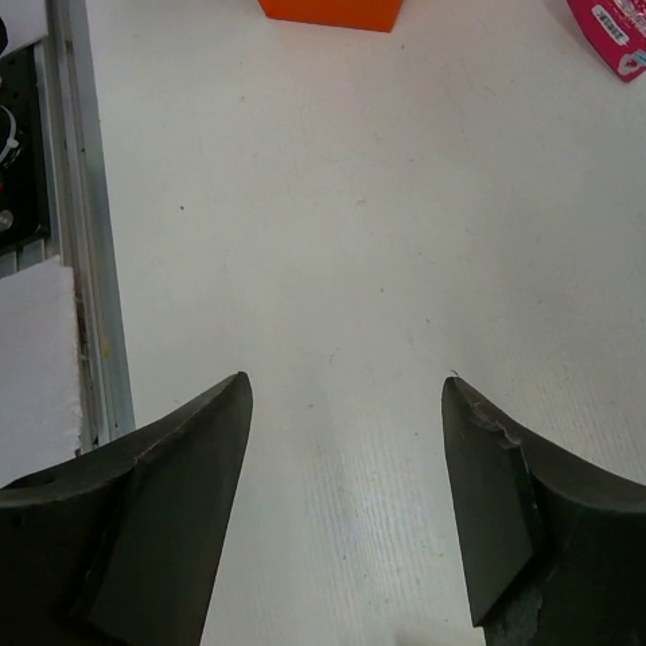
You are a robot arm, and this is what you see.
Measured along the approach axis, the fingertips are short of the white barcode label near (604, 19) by 0.293m.
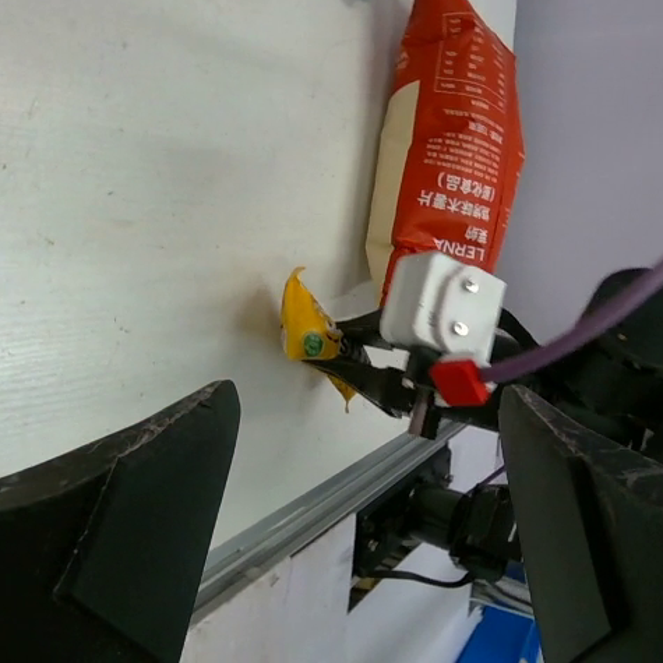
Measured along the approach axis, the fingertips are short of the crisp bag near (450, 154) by 0.281m.
